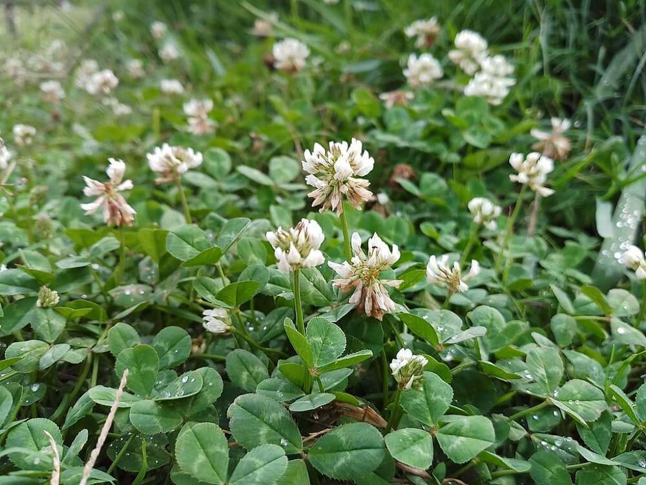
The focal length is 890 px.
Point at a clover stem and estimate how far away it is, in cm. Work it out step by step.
Location: (510, 227)
Edges: (496, 271), (524, 185)
Apparent size = sqrt((524 - 496)**2 + (271 - 185)**2) = 90 px
Actual size ~ 3.1 cm
Depth = focal length * actual size / apparent size = 890 * 3.1 / 90 = 30.7 cm
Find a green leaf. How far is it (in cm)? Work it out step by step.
Location: (263, 423)
Edges: (229, 407), (302, 443)
Apparent size = sqrt((302 - 229)**2 + (443 - 407)**2) = 81 px
Actual size ~ 2.0 cm
Depth = focal length * actual size / apparent size = 890 * 2.0 / 81 = 22.0 cm
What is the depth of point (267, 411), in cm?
21.7
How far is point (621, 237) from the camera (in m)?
0.32
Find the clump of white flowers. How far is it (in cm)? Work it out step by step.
Location: (368, 276)
Edges: (358, 233), (371, 316)
Apparent size = sqrt((371 - 358)**2 + (316 - 233)**2) = 84 px
Actual size ~ 2.2 cm
Depth = focal length * actual size / apparent size = 890 * 2.2 / 84 = 23.3 cm
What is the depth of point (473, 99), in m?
0.36
